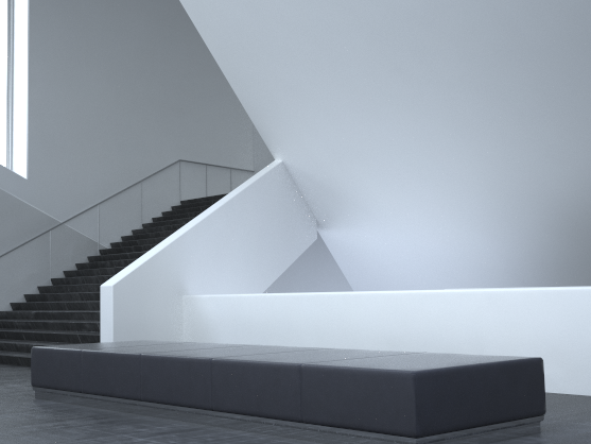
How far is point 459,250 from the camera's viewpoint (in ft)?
55.7

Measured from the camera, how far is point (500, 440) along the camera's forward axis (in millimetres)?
6924

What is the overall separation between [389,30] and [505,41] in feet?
6.23

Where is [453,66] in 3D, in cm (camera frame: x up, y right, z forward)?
(208, 211, 1251)

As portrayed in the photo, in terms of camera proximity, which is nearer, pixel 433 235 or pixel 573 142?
pixel 573 142

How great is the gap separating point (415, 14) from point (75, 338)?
7808 mm

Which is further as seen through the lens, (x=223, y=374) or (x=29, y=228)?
(x=29, y=228)

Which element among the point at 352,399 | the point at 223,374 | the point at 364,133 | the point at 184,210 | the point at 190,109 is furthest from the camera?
the point at 190,109

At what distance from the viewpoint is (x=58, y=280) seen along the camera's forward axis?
20.9 meters

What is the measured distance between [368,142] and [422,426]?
9.88m

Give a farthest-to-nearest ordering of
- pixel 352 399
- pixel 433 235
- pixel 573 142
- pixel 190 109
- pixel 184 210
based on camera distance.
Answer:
1. pixel 190 109
2. pixel 184 210
3. pixel 433 235
4. pixel 573 142
5. pixel 352 399

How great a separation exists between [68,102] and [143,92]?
2.67 meters

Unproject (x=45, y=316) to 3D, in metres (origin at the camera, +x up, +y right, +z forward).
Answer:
(-1.80, -4.82, 18.19)

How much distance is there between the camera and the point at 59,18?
2183cm

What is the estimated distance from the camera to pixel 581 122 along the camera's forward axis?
11.8 m

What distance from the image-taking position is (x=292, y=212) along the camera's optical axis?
19093mm

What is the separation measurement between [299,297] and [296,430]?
5757 mm

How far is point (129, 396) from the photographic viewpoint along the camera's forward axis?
9020 mm

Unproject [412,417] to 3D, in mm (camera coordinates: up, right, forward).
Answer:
(-1301, 777, 6325)

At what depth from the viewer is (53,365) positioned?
10.2m

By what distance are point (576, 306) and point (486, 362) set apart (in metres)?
3.15

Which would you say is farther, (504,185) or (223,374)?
(504,185)

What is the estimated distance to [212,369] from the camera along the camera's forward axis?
8030mm
